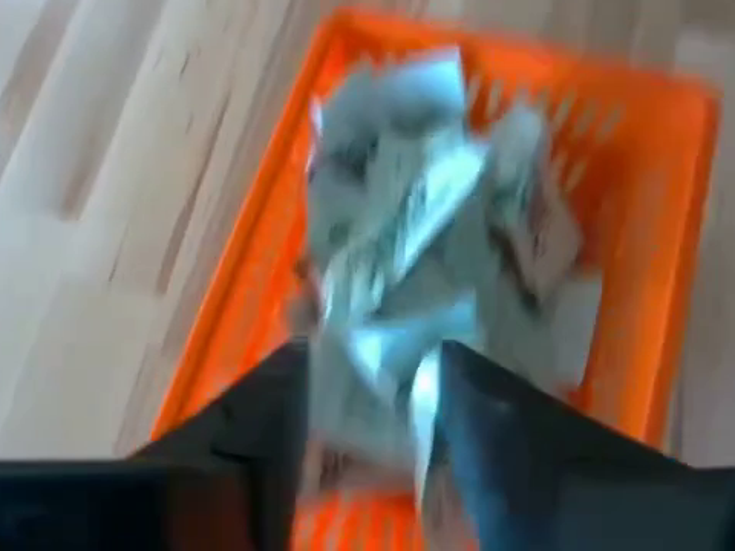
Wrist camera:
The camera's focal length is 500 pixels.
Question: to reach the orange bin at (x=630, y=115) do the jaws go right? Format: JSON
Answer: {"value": true}

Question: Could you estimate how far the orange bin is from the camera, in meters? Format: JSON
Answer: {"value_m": 0.144}

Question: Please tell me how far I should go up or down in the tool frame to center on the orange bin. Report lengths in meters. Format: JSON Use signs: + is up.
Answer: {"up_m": 0.052}

